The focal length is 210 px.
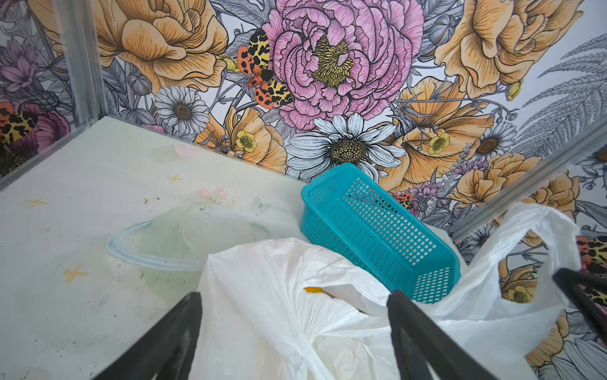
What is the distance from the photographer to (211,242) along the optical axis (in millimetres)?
404

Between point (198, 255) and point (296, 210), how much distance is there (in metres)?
0.251

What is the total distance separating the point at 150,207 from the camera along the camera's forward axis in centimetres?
40.0

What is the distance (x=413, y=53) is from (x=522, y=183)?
568 millimetres

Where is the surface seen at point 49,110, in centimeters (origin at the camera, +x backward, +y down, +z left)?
(-42.2, -13.3, 48.7)

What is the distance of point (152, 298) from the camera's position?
1.018 feet

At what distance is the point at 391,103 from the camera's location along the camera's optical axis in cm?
53.0

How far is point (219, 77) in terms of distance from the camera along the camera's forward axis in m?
0.490

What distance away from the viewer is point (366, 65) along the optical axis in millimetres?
479

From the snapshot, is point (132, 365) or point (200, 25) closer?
point (132, 365)

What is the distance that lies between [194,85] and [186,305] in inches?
20.81

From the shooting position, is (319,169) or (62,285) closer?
(62,285)

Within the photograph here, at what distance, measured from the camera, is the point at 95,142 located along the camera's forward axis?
0.442 metres

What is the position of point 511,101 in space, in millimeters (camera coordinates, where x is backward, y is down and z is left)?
(-531, -188, -537)

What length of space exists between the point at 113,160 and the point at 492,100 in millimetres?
877

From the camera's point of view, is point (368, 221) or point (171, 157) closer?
point (171, 157)

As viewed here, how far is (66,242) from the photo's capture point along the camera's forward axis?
1.027 ft

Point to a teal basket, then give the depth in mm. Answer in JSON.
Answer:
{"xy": [370, 230], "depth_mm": 608}
